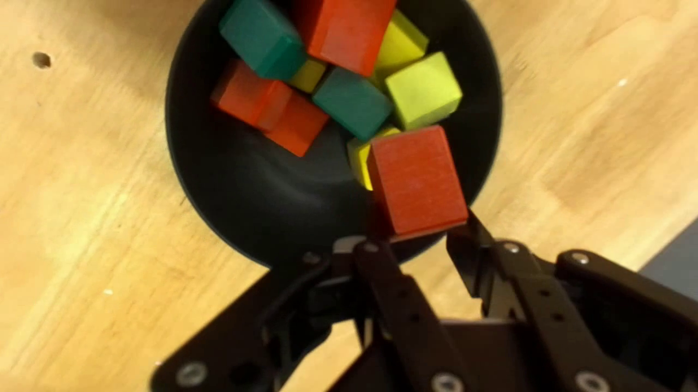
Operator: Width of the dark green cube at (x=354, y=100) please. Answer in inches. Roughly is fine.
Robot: About 1 inch.
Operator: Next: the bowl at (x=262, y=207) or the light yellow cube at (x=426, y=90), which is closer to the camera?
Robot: The light yellow cube.
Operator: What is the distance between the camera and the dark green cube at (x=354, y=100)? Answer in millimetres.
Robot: About 221 millimetres.
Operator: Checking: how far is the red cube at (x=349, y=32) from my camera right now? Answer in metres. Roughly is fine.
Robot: About 0.20 metres.
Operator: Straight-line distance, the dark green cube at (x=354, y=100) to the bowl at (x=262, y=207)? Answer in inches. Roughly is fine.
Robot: About 4 inches.
